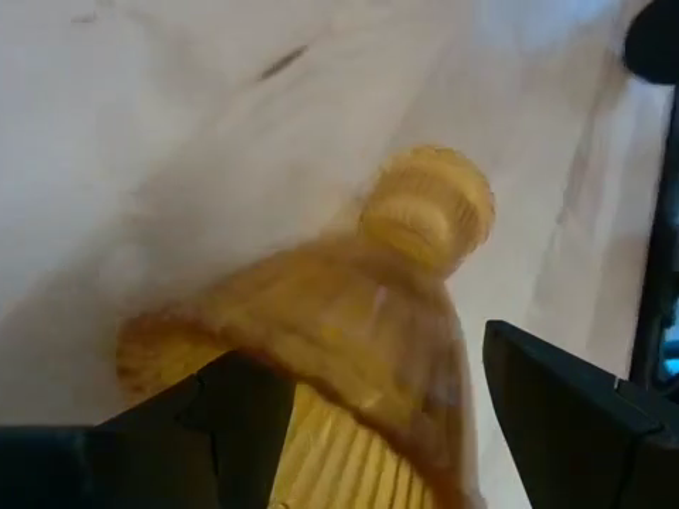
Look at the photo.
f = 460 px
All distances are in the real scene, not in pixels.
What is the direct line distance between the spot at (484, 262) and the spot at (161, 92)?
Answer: 13.0 cm
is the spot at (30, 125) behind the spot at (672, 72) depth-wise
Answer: no
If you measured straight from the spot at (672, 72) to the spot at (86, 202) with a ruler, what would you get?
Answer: 37.2 cm
